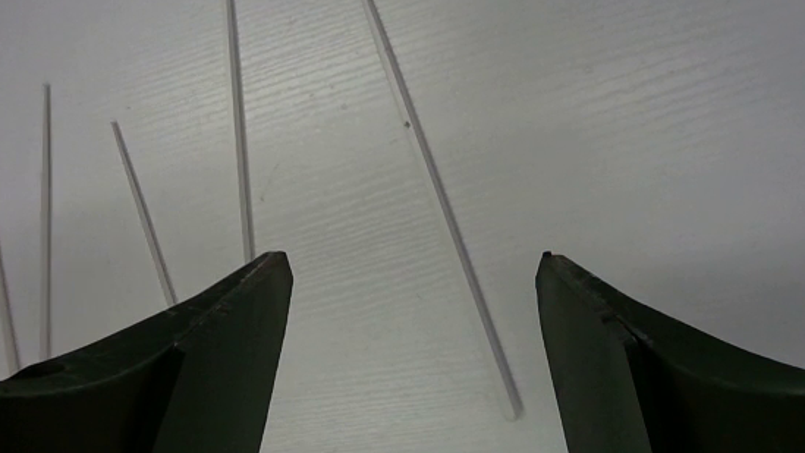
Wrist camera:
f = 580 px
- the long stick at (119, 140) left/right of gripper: left
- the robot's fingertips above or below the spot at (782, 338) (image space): above
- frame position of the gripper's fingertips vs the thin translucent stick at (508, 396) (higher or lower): higher
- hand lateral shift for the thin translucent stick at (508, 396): right 1.8 inches
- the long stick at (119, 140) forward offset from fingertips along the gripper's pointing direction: 5.4 inches
